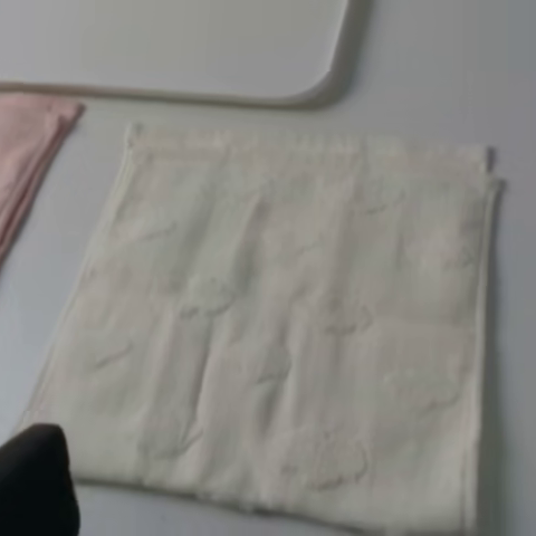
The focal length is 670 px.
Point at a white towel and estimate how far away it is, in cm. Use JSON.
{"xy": [268, 346], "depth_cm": 36.5}
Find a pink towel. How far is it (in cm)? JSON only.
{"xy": [8, 136], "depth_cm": 48.4}
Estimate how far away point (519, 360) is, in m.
0.345
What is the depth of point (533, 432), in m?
0.323
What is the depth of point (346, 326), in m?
0.365
